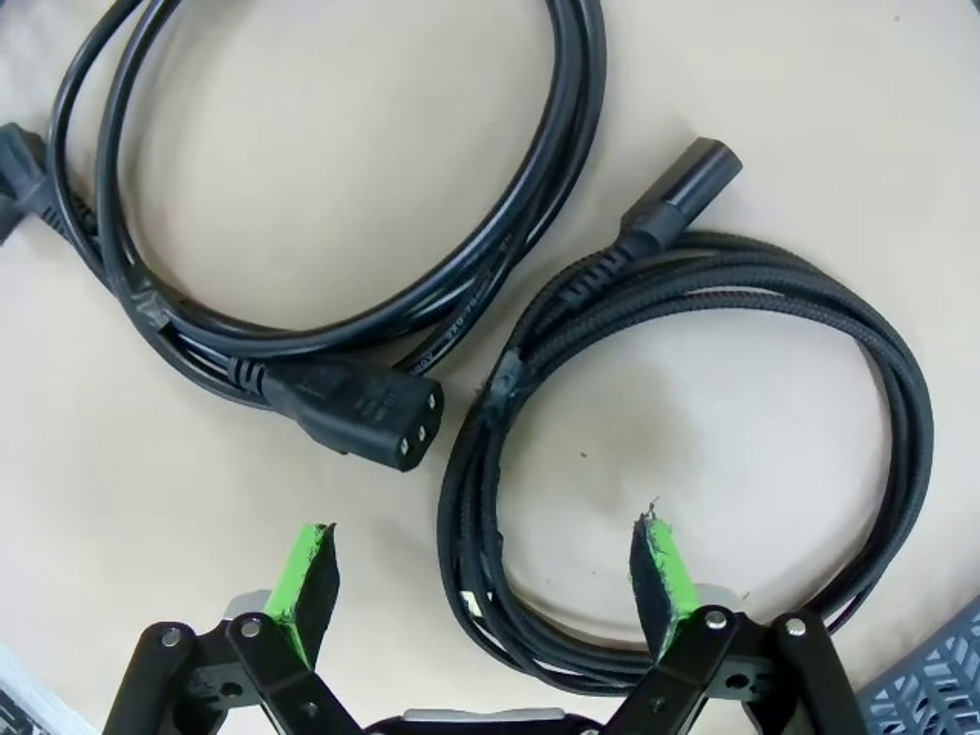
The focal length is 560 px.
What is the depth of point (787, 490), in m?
0.164
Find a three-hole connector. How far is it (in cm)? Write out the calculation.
Location: (365, 408)
Opposite edges: (321, 443), (345, 359)
Size in pixels = sqrt((345 - 321)**2 + (443 - 359)**2) = 87 px
Actual size ~ 2.1 cm
Depth = focal length * actual size / size in pixels = 560 * 2.1 / 87 = 13.5 cm
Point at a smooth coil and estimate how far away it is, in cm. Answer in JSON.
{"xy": [567, 170], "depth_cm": 13.0}
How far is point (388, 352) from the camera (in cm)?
15.0
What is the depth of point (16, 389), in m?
0.165
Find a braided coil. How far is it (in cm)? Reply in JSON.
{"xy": [902, 437], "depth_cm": 14.6}
